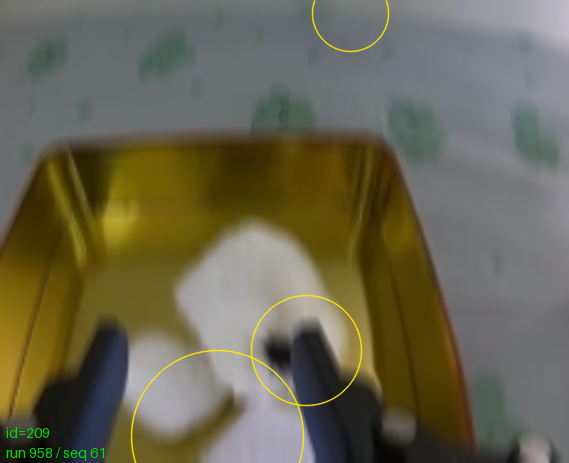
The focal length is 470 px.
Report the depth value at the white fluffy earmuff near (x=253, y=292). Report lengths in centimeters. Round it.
17 centimeters.
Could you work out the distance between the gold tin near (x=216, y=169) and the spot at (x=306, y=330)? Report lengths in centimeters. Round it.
14 centimeters.
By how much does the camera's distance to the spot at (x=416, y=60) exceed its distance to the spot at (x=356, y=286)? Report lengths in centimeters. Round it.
13 centimeters.
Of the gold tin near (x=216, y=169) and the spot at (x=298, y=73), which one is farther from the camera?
The spot at (x=298, y=73).
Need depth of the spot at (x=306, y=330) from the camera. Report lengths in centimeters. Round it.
11 centimeters.
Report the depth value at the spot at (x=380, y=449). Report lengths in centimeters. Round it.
8 centimeters.
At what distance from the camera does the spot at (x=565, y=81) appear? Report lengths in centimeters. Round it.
36 centimeters.
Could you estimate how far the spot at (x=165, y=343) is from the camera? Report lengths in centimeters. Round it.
17 centimeters.
